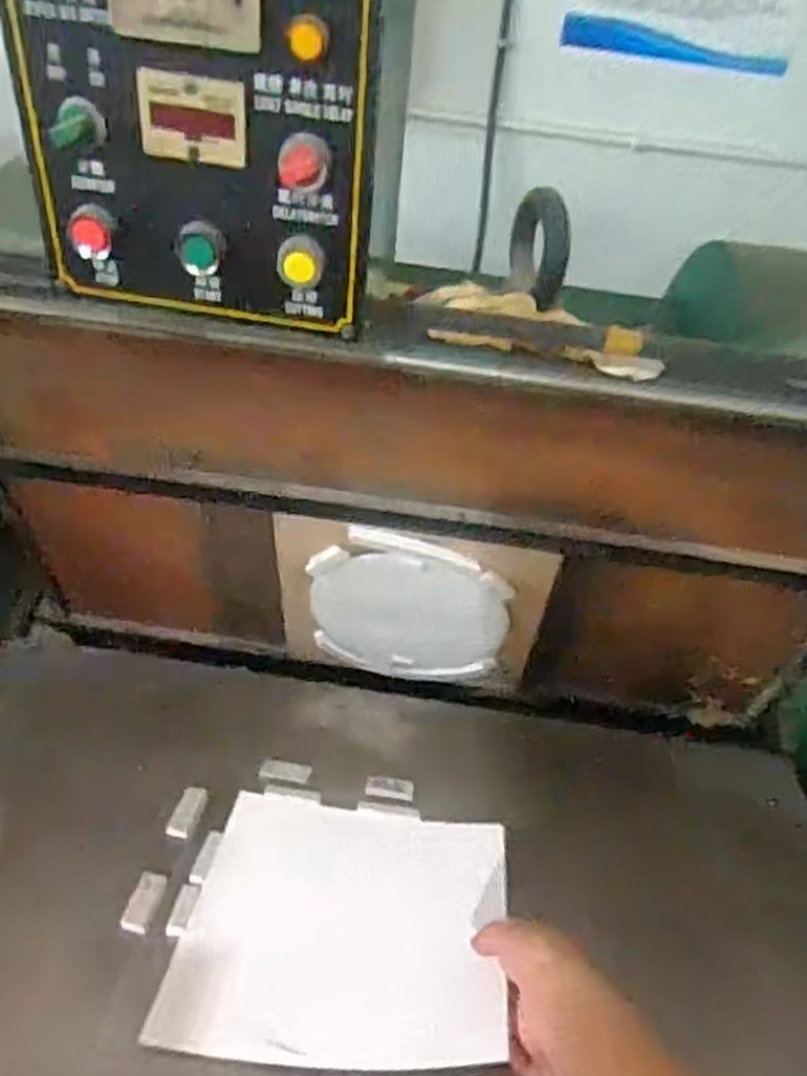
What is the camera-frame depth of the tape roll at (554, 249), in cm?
84.1
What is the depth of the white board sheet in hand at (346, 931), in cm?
67.5
